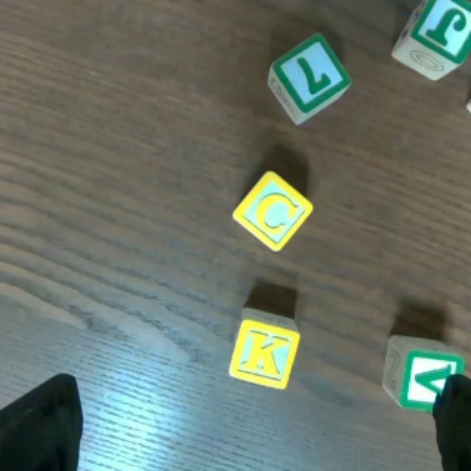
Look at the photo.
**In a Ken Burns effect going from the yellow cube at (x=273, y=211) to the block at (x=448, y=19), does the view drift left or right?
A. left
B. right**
B

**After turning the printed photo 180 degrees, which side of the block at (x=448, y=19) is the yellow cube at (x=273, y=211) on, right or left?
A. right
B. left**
A

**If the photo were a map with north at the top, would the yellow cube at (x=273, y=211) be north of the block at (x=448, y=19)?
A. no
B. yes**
A

